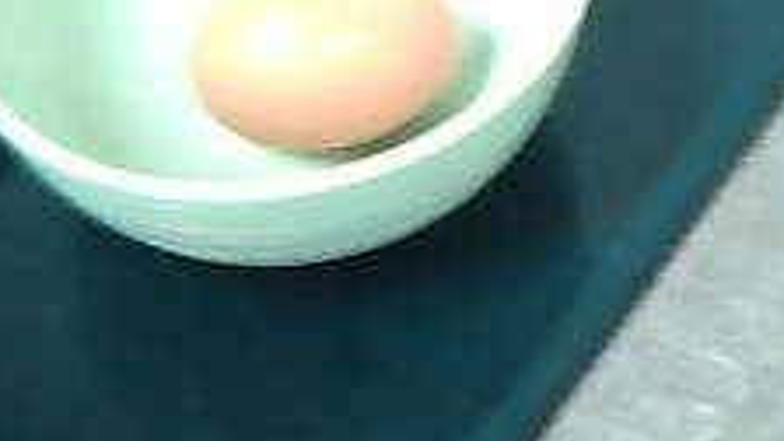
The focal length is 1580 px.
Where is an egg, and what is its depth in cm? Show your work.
Location: (327, 43)
Edge pixels: (194, 49), (456, 49)
Span in the image = 456 − 194 = 262 px
True span ≈ 5.6 cm
Distance from the camera = focal length × true span ÷ span in the image = 1580 × 5.6 ÷ 262 = 33.8 cm
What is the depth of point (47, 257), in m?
0.355
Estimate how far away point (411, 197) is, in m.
0.296
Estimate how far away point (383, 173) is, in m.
0.284
